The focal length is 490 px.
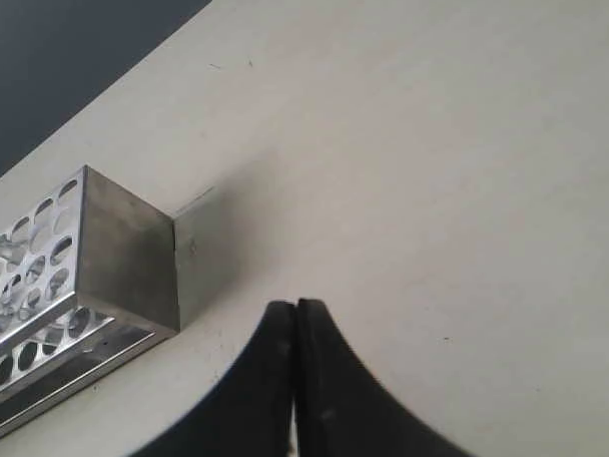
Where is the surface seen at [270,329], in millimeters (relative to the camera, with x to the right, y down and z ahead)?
(-7, 20, 100)

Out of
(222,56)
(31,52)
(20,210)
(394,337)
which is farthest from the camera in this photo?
(31,52)

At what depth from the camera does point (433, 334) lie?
25.2cm

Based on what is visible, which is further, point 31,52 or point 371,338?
point 31,52

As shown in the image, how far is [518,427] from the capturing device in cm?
21.4

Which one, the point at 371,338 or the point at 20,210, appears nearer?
the point at 371,338

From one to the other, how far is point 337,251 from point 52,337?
19.8 cm

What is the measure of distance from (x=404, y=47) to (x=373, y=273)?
0.184m

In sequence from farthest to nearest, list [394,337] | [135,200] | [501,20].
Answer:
[135,200] → [501,20] → [394,337]

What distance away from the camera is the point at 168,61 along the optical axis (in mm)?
588

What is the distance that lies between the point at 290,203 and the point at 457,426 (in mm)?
184

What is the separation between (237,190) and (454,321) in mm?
211

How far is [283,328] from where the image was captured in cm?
10.1

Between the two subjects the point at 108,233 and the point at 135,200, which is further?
the point at 135,200

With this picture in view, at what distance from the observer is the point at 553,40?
296mm

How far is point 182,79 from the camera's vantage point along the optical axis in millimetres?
545

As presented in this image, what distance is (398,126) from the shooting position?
0.333 meters

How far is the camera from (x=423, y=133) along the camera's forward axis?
0.318 metres

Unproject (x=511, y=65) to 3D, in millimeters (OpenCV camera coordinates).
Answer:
(128, -101, 305)

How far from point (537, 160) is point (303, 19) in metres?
0.287

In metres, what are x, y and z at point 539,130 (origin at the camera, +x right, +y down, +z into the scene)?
(0.129, -0.054, 0.273)

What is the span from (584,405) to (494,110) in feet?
0.551

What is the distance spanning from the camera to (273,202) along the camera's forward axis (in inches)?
14.45
